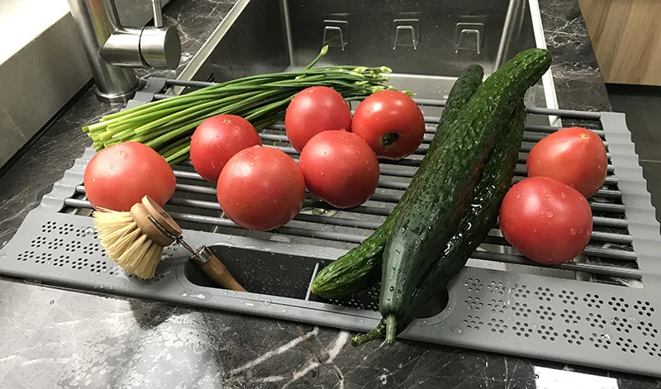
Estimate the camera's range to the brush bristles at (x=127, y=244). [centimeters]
It's roughly 57.2cm from the lens.
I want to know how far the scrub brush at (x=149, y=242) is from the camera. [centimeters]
Its depth is about 58.1cm.
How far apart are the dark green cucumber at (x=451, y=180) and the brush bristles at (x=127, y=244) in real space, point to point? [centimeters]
It comes to 27.8cm.
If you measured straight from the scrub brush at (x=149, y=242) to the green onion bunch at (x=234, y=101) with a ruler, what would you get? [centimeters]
My estimate is 23.9cm.
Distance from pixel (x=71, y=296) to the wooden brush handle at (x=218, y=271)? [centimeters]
Around 13.0cm, point to point.
